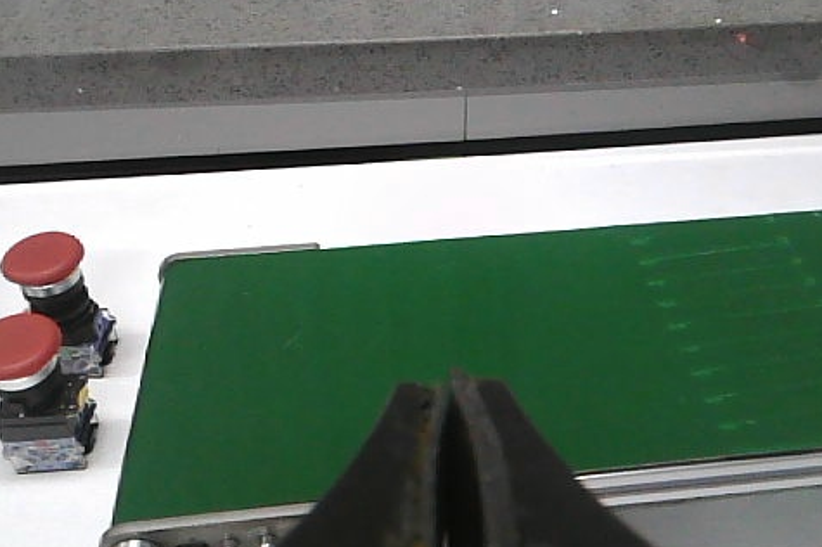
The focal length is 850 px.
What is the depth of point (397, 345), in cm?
37.9
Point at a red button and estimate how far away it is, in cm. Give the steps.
Location: (44, 258)
Endpoints: (4, 258), (82, 258)
Size in the image = 82 - 4 = 78 px
Real size: about 3.6 cm
Distance from the camera = focal length * real size / size in the image = 850 * 3.6 / 78 = 39.2 cm
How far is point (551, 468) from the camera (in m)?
0.090
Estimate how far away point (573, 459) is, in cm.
33.1
